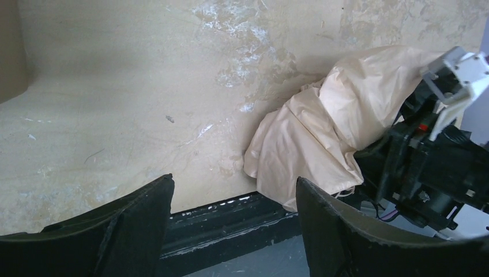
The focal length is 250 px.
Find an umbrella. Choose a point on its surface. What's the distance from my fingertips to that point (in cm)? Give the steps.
Where the fingertips would meet: at (234, 181), depth ~ 14.8 cm
Umbrella: at (323, 133), depth ~ 30.6 cm
Forward = object depth - fingertip depth = 30.6 - 14.8 = 15.8 cm
Right of the fingertips ~ 10.1 cm
Down from the fingertips ~ -3.4 cm
Straight-line distance = sqrt(forward**2 + right**2 + down**2) = sqrt(15.8**2 + 10.1**2 + (-3.4)**2) = 19.1 cm
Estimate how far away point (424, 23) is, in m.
0.45
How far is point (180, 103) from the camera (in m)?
0.32
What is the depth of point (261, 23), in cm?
33.3
